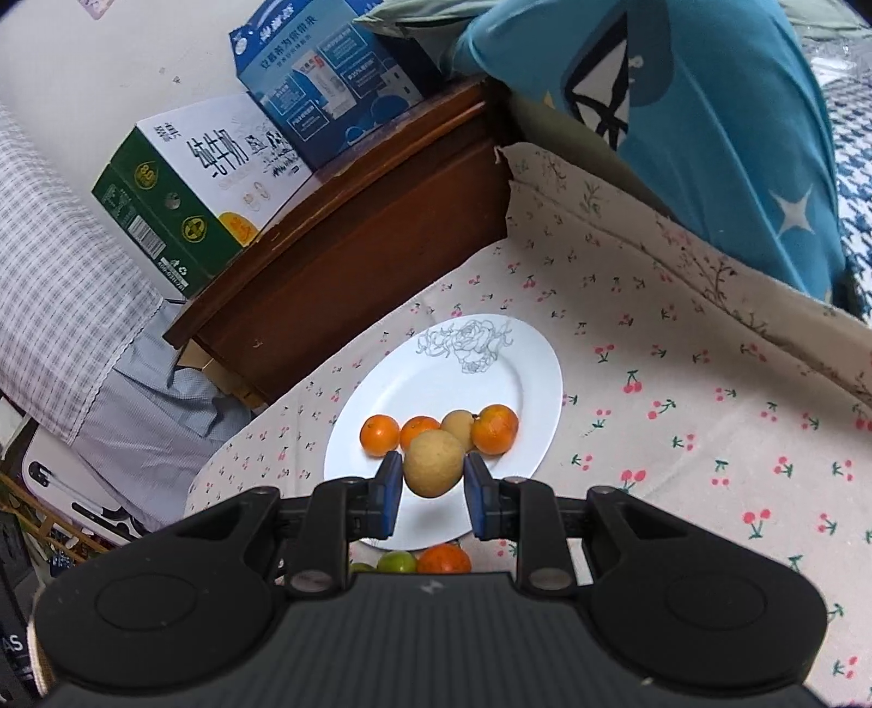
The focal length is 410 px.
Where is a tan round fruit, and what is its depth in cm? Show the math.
Position in the image: (434, 456)
Opposite edges: (429, 497), (437, 429)
Size in pixels = √((437 − 429)² + (497 − 429)²) = 68 px
Actual size ≈ 2.6 cm
Distance from the camera = focal length × actual size / size in pixels = 410 × 2.6 / 68 = 15.7 cm
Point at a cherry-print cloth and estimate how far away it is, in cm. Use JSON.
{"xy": [715, 396], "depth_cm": 18.7}
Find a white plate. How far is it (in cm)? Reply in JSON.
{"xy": [473, 362], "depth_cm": 32.4}
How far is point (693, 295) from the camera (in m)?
0.20
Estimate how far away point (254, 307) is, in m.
0.45
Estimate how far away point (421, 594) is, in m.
0.05
